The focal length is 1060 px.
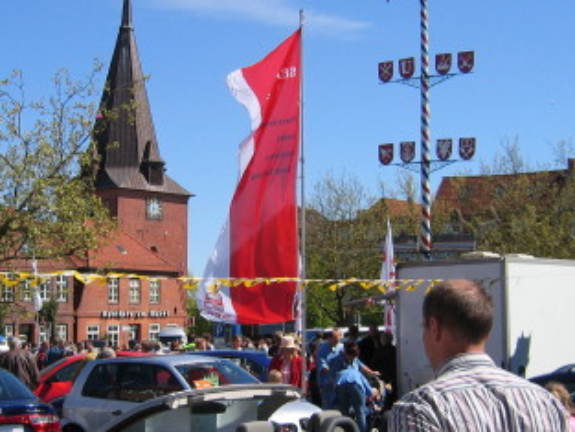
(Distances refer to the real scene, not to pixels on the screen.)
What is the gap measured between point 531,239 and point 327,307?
13.5 m

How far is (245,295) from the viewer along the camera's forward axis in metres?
17.3

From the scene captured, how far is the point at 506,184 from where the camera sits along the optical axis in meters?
51.9

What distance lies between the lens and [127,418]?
691 cm

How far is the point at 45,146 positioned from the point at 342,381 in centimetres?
1888

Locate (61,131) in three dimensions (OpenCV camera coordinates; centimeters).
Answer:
(-653, -244, 3034)

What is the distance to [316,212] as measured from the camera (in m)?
57.3

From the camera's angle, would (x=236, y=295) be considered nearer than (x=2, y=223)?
Yes

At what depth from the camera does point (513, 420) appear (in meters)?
3.07

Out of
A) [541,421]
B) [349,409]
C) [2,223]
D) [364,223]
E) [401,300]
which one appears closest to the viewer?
[541,421]

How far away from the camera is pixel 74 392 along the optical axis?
1353cm

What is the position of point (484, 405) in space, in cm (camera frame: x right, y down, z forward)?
(56, 54, 303)

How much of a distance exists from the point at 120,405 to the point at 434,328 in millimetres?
10184

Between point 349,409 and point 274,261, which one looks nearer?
point 349,409

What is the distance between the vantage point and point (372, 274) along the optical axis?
5447 cm

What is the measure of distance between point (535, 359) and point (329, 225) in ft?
132

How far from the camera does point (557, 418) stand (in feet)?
10.5

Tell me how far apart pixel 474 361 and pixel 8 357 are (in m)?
15.2

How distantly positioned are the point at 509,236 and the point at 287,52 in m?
31.8

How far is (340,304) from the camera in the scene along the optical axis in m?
50.3

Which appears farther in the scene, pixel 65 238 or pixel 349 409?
pixel 65 238

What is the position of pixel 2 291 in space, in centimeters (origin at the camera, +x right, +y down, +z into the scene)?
(-1196, 316, 4394)

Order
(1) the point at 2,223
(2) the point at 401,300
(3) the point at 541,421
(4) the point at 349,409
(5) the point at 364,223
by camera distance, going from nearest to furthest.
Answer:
1. (3) the point at 541,421
2. (4) the point at 349,409
3. (2) the point at 401,300
4. (1) the point at 2,223
5. (5) the point at 364,223
